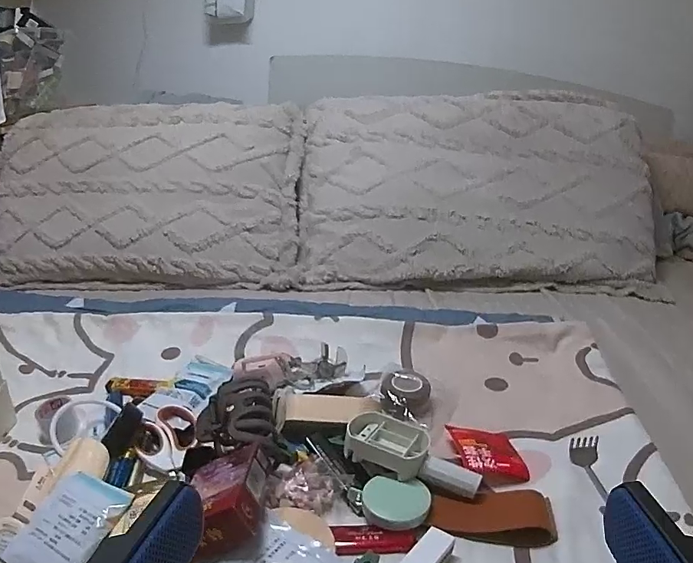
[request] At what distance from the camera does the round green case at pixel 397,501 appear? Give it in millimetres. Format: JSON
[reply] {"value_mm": 302}
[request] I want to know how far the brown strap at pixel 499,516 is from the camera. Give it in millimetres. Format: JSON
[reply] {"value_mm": 290}
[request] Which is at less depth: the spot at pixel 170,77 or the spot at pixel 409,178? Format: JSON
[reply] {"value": "spot at pixel 409,178"}
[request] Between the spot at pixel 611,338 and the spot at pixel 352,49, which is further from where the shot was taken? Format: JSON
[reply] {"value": "spot at pixel 352,49"}
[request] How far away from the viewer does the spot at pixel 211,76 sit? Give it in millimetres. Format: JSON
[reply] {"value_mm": 1207}
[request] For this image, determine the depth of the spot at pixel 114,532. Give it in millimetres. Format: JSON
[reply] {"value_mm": 252}
